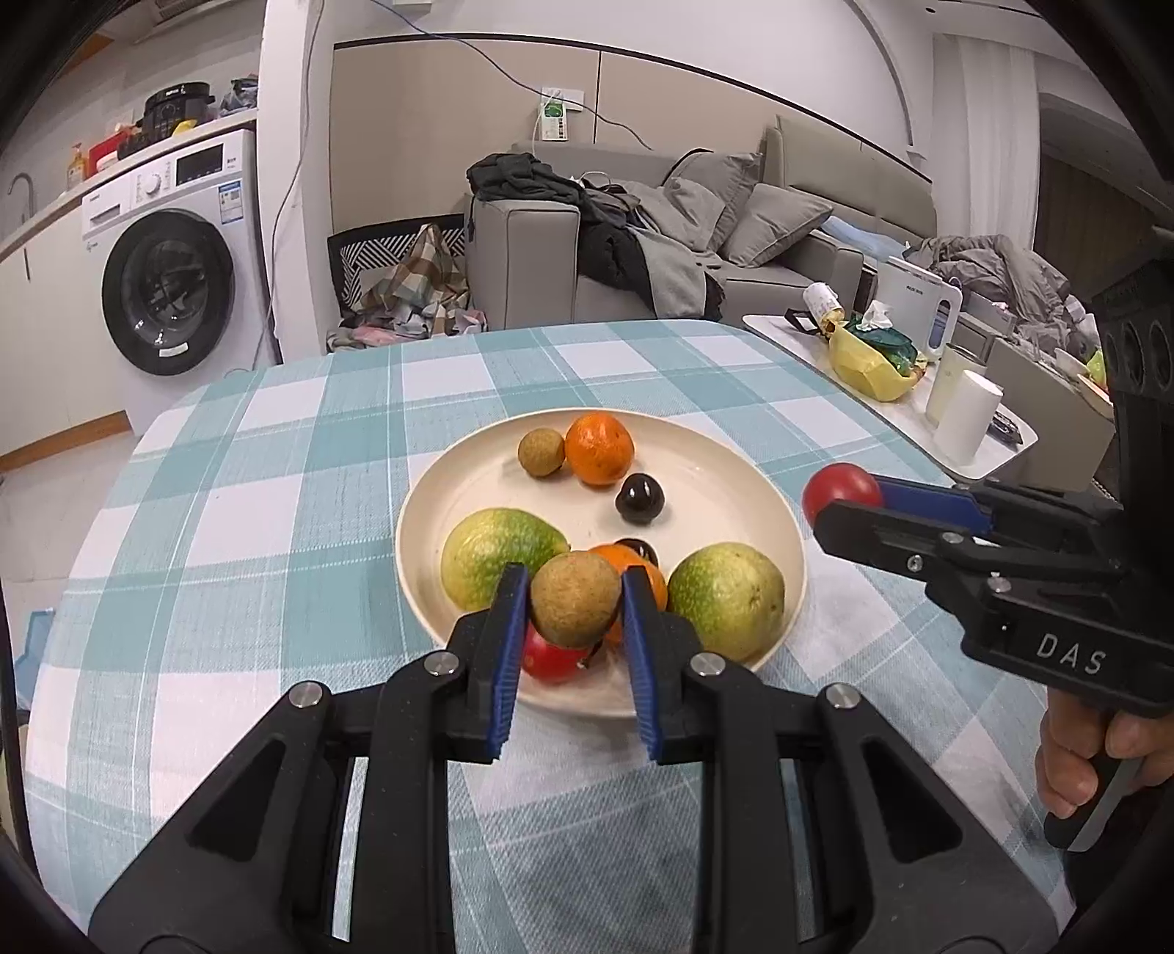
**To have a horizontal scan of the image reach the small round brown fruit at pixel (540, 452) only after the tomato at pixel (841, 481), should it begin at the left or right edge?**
Right.

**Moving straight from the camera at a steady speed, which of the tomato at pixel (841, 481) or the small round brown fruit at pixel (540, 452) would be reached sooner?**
The tomato.

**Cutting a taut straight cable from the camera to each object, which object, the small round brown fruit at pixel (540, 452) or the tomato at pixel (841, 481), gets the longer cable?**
The small round brown fruit.

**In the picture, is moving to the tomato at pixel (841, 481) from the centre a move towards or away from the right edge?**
Towards.

